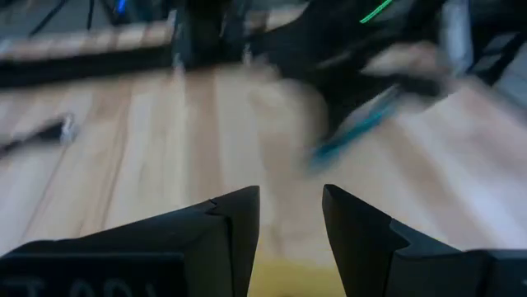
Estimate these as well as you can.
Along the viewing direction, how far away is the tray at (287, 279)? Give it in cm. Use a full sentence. The tray at (287, 279) has a depth from the camera of 20.7 centimetres.
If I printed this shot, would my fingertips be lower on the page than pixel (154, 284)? No.
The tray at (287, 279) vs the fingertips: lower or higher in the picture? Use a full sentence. The tray at (287, 279) is lower in the picture.
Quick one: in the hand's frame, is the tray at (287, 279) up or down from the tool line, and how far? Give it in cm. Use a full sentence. Aligning the fingers with the tray at (287, 279), as seen in the wrist camera, takes a vertical move of 10.9 centimetres down.
